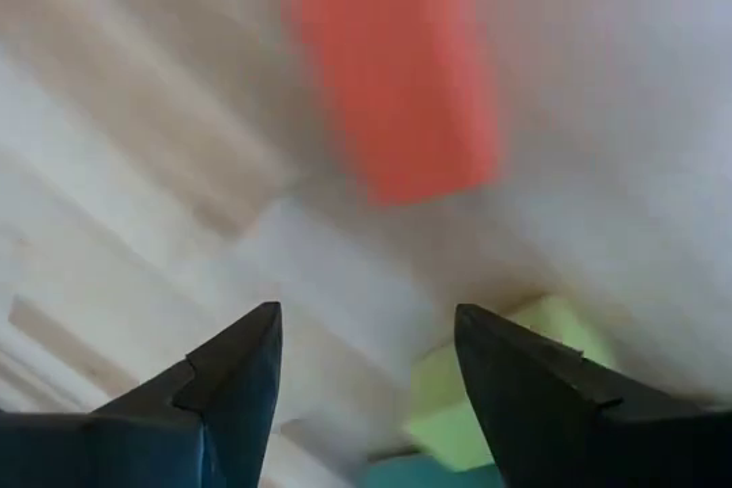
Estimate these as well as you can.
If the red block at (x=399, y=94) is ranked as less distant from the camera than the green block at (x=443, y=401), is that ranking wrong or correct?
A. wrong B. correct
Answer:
B
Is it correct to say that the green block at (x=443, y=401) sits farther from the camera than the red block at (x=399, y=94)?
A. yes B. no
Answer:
A
